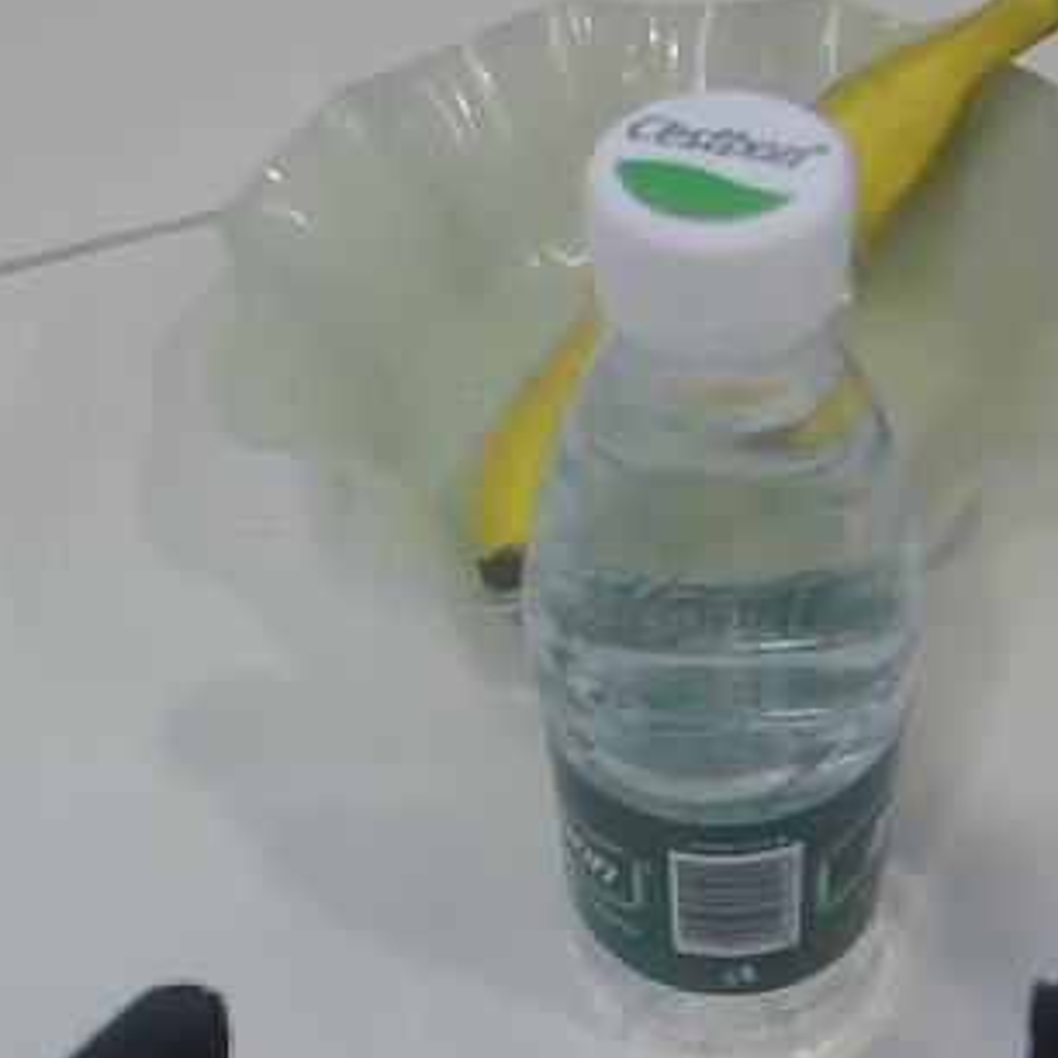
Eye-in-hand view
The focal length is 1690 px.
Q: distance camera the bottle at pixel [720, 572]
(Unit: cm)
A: Approximately 22.7 cm
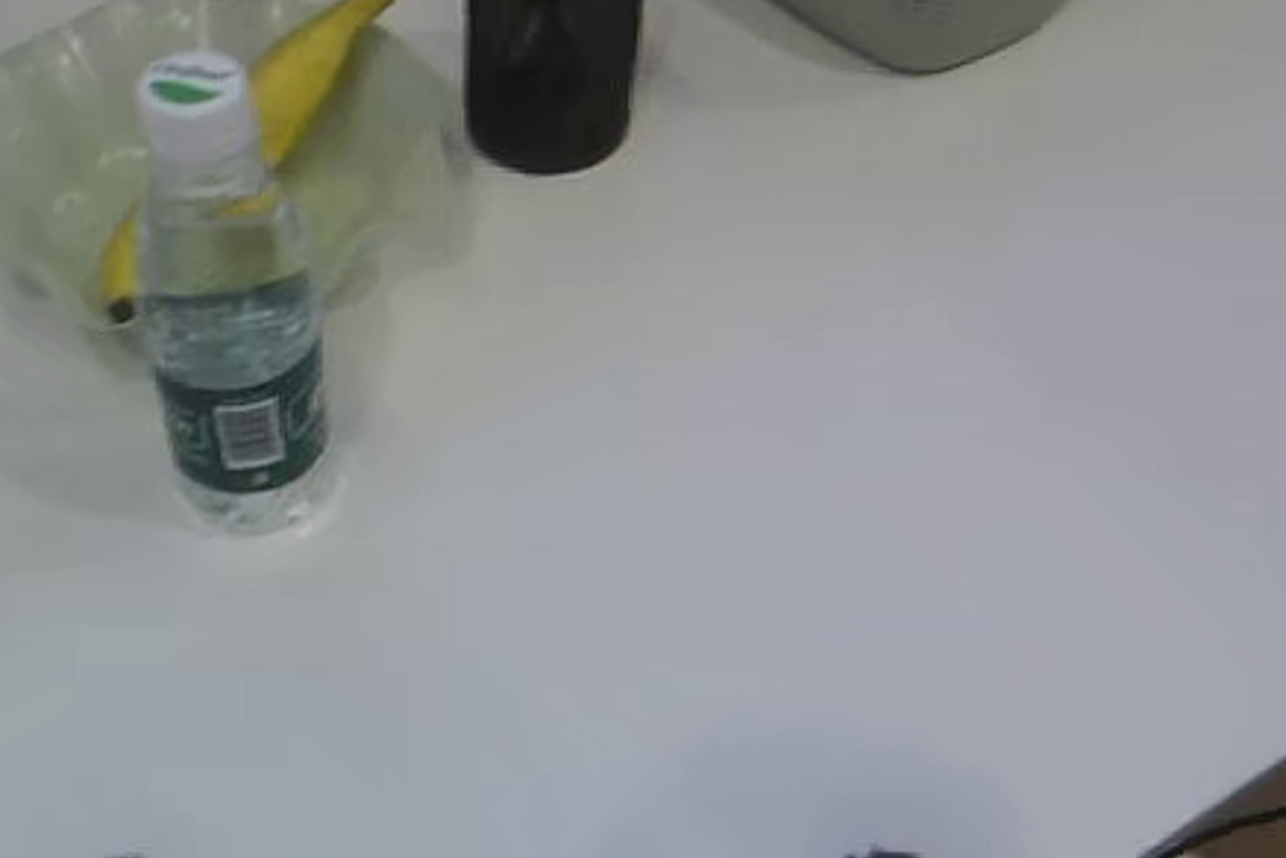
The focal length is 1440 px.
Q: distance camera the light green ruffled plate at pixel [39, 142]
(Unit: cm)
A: Approximately 63.9 cm
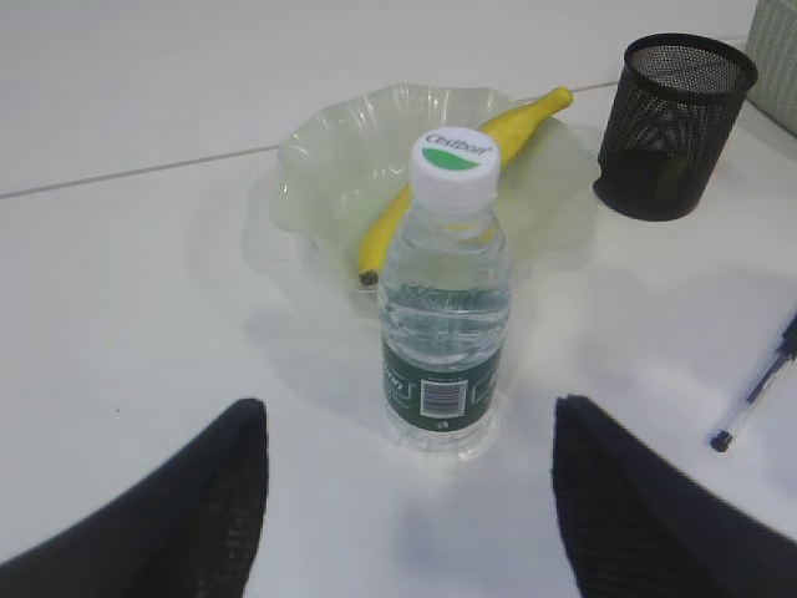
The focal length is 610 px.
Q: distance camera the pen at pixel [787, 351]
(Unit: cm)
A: Approximately 36.6 cm
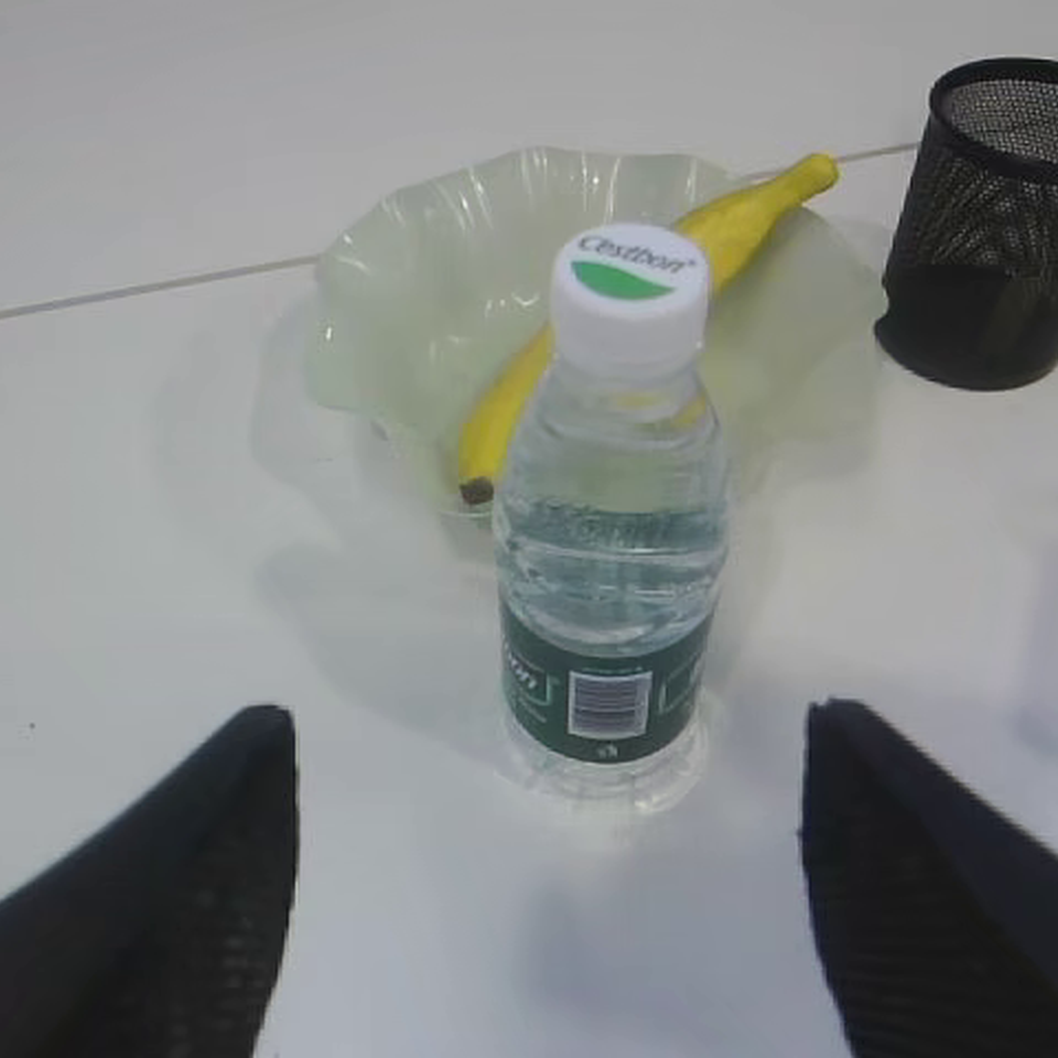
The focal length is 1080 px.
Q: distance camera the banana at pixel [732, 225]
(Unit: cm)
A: Approximately 43.0 cm
